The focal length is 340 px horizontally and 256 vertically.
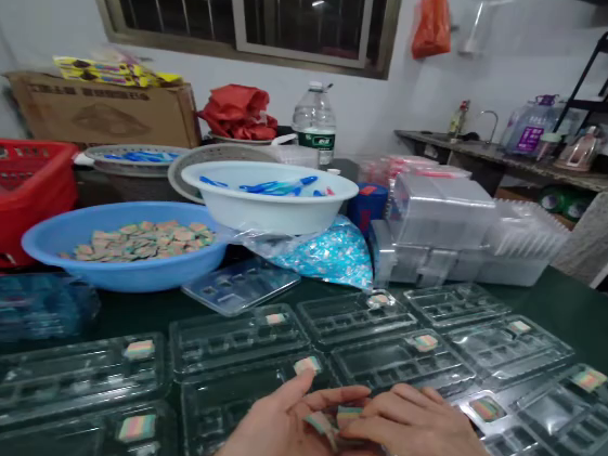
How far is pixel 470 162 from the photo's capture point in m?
1.752

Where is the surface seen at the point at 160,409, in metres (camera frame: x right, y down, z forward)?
(-0.137, 0.236, 0.332)

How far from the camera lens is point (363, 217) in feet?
2.340

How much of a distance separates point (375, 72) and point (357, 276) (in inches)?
83.91

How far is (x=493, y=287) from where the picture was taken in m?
0.566

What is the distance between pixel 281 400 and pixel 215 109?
1.324 metres

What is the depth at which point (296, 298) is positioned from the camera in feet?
1.660

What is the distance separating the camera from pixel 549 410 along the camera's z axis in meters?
0.295

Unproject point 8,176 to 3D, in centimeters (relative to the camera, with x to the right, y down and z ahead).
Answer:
(-47.0, -10.1, 69.0)

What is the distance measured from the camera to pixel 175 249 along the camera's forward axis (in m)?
0.609

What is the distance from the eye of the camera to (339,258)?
562mm

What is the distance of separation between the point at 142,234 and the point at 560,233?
0.685 m

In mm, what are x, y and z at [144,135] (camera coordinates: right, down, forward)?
(-466, -363, 1237)

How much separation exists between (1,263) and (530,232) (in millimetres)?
794

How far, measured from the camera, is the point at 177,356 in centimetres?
39.6

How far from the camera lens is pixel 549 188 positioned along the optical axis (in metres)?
1.549
